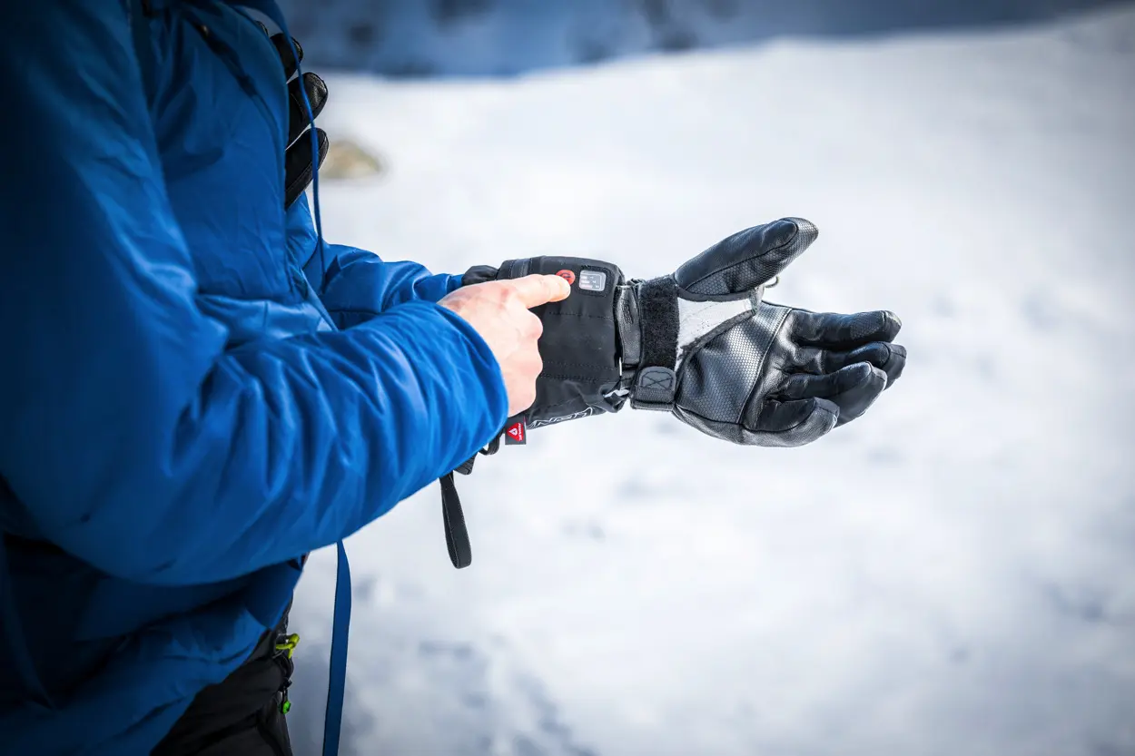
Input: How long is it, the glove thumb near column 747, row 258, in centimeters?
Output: 10.3 cm
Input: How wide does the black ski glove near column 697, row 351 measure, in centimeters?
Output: 12.4 cm
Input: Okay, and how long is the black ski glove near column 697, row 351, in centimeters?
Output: 34.6 cm
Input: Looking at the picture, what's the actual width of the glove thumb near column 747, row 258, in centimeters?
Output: 4.0 cm
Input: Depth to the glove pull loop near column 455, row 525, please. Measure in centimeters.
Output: 64.6 cm
